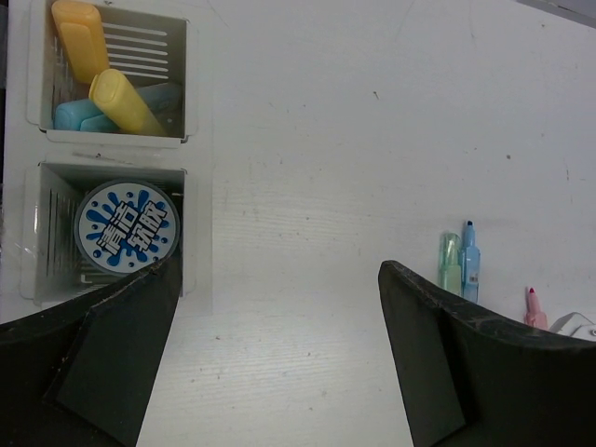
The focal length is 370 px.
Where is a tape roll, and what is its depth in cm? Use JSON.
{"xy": [126, 228], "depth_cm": 23.5}
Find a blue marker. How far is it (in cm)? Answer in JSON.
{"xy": [470, 265], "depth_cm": 42.7}
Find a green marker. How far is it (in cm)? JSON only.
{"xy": [450, 264], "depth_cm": 42.2}
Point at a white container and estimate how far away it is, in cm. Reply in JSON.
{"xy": [191, 140], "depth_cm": 21.7}
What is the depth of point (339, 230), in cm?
38.9
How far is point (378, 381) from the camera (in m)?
0.395
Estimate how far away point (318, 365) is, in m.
0.374
